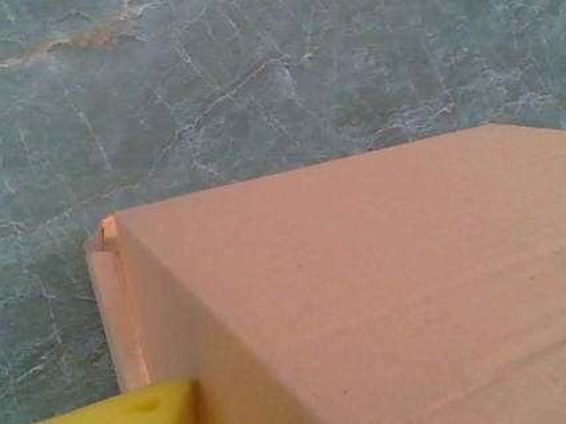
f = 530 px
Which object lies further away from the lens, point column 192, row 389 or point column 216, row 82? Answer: It's point column 216, row 82.
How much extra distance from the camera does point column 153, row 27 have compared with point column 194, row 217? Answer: About 5.8cm further away.
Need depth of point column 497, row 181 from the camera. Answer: I'd estimate 14.4cm.
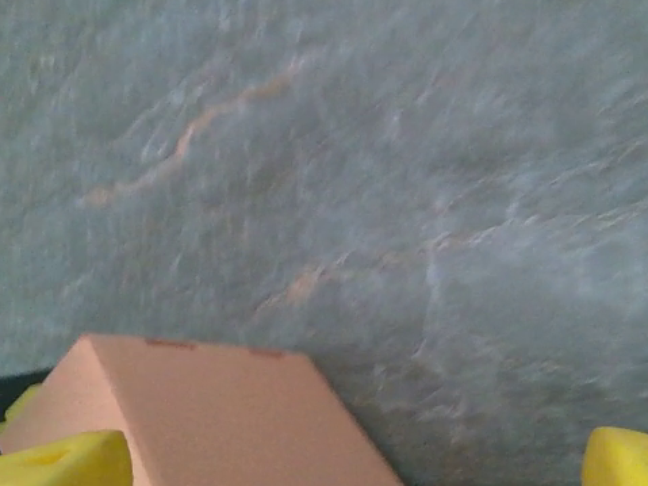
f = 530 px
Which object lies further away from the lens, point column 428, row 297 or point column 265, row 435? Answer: It's point column 428, row 297.
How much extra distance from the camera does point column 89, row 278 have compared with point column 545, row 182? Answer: About 14.2cm further away.
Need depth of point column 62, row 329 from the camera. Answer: I'd estimate 32.9cm.
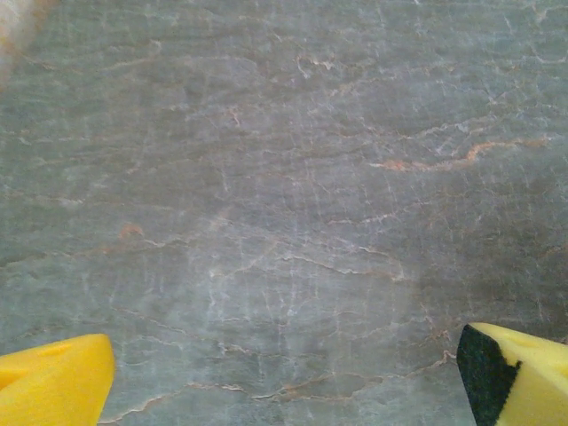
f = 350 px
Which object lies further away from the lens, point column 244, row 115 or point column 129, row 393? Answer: It's point column 244, row 115.
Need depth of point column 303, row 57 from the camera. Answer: I'd estimate 35.5cm.
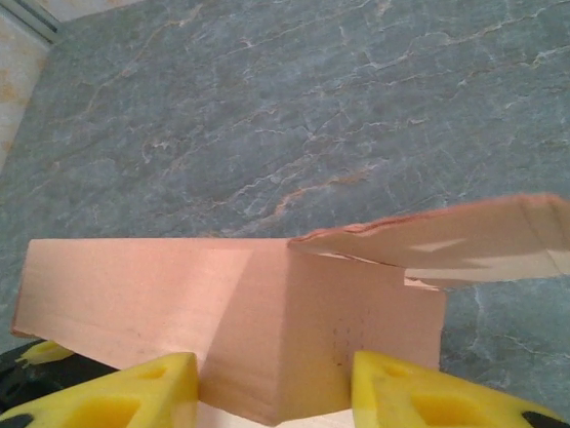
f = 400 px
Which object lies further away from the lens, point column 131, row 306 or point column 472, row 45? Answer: It's point column 472, row 45.
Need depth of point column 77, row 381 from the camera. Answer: I'd estimate 15.8cm.
